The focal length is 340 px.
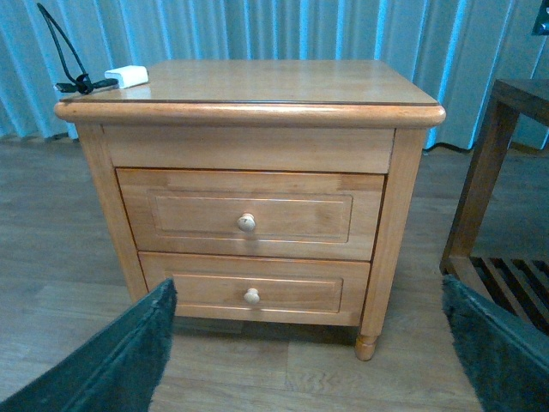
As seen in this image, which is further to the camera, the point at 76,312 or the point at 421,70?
the point at 421,70

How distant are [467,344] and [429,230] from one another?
107.4 centimetres

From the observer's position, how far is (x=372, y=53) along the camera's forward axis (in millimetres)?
1463

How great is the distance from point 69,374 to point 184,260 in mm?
502

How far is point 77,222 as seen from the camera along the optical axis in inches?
43.79

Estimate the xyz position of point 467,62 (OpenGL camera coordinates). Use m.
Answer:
(0.833, 0.642, -1.468)

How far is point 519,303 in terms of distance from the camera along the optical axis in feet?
2.43

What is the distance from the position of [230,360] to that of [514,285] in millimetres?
660

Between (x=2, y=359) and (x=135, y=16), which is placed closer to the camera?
(x=2, y=359)

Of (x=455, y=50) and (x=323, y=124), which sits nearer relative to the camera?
(x=323, y=124)

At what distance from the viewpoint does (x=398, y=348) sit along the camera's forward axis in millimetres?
685

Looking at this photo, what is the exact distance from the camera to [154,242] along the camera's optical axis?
538 mm

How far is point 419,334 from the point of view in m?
0.71

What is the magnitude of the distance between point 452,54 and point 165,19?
4.157ft

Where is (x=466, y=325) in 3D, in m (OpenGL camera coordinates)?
(0.048, -0.029, -0.085)

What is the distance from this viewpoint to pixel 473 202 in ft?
2.55

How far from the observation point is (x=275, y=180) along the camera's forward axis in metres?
0.46
